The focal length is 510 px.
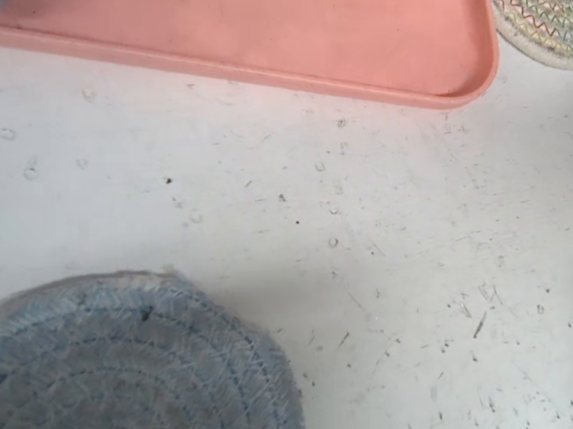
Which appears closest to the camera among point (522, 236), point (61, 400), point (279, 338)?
point (61, 400)

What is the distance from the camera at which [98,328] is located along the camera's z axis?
0.547 feet

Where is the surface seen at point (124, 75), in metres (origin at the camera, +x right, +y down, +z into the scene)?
(-0.056, -0.047, 0.200)

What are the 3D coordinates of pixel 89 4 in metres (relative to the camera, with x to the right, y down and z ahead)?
(-0.069, -0.072, 0.203)

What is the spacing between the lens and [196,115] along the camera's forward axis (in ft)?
0.66

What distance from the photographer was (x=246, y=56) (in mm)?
210

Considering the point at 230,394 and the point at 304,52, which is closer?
the point at 230,394

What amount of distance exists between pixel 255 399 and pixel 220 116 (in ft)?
0.32

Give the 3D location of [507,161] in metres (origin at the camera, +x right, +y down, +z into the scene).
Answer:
(0.104, -0.023, 0.226)

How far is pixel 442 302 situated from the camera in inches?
7.76

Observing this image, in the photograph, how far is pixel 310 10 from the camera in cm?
22.4

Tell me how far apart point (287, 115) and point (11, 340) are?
0.11 meters

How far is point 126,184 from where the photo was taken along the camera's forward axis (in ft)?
0.62

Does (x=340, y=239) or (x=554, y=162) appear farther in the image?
(x=554, y=162)

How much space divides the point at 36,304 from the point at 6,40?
85 millimetres

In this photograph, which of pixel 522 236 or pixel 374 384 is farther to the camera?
pixel 522 236

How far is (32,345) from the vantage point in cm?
16.2

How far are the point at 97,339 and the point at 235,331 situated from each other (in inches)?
1.55

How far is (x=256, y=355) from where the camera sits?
0.566 feet

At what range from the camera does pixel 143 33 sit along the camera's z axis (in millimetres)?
204

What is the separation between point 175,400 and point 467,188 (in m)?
0.14

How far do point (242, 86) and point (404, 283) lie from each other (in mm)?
97

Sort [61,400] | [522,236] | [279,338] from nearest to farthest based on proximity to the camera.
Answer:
1. [61,400]
2. [279,338]
3. [522,236]
